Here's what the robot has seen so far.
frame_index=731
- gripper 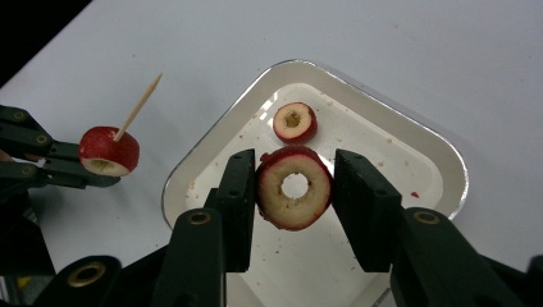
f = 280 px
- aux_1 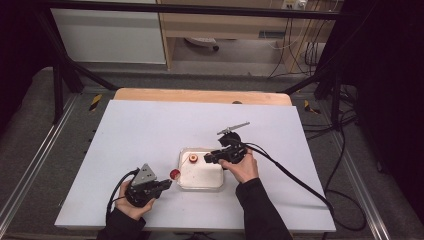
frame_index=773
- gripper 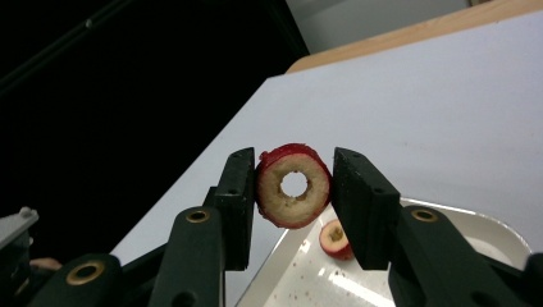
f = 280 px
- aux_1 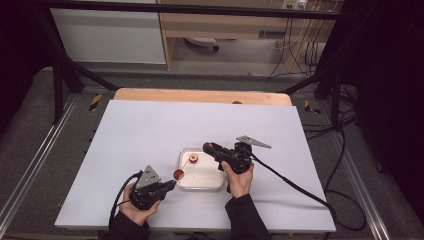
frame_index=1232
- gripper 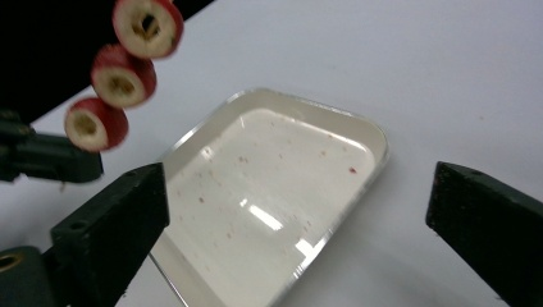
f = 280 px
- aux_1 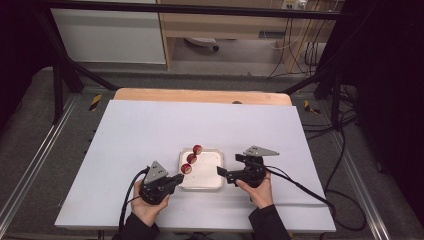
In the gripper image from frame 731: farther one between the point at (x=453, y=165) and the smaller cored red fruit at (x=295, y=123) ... The smaller cored red fruit at (x=295, y=123)
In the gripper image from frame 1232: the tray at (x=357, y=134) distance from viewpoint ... 18.7cm
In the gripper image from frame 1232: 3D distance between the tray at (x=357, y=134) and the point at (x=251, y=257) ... 10.4cm
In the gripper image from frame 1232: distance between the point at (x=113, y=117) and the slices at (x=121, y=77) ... 2.4cm
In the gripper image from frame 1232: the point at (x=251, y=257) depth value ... 16.0cm
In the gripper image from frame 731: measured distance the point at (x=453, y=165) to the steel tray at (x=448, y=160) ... 0.4cm
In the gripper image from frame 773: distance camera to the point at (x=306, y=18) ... 166.8cm
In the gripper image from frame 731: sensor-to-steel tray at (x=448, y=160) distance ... 14.9cm
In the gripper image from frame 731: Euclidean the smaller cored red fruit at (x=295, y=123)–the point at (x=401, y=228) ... 13.0cm
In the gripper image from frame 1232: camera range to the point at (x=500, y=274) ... 6.5cm
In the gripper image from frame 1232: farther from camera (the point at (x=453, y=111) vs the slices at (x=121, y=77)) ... The point at (x=453, y=111)
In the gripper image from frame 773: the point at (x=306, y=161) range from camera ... 9.5cm
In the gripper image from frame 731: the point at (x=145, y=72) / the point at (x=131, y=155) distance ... 16.8cm
